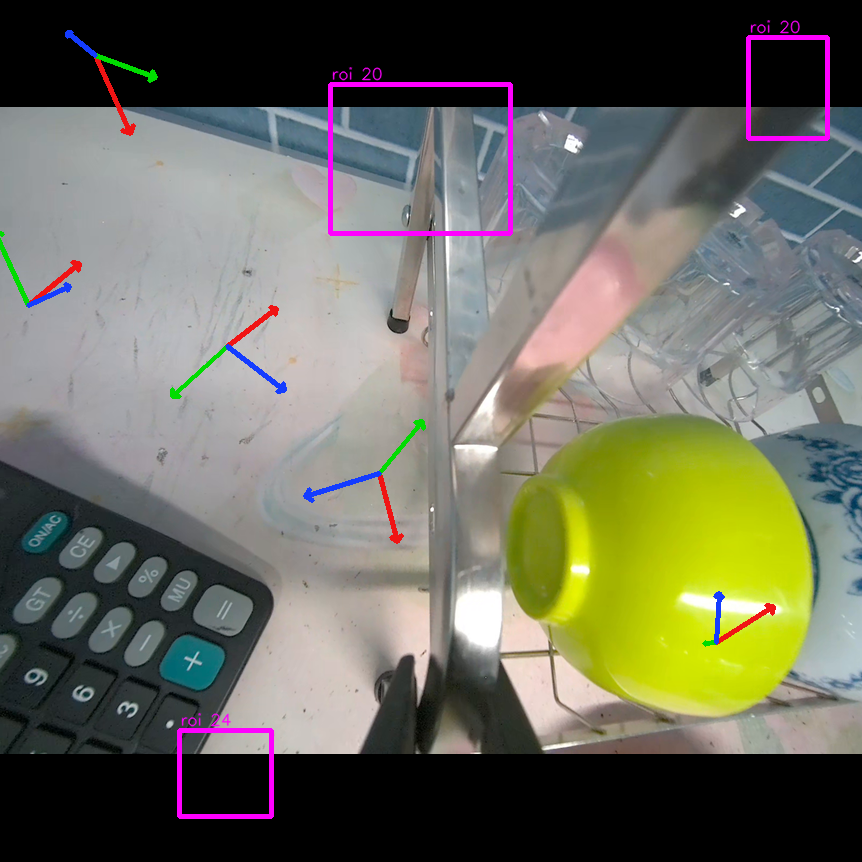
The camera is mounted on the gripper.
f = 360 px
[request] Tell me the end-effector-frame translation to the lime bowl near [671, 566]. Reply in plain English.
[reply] The displacement from the fingertips to the lime bowl near [671, 566] in the end-effector frame is 0.065 meters to the right, 0.016 meters up and 0.018 meters forward.
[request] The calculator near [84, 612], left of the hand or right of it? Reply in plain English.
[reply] Relative to my fingers, the calculator near [84, 612] is on my left.
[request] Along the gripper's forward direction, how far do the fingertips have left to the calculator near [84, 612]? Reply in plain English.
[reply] In the gripper's forward direction, the gap from the tips to the calculator near [84, 612] measures 0.050 meters.
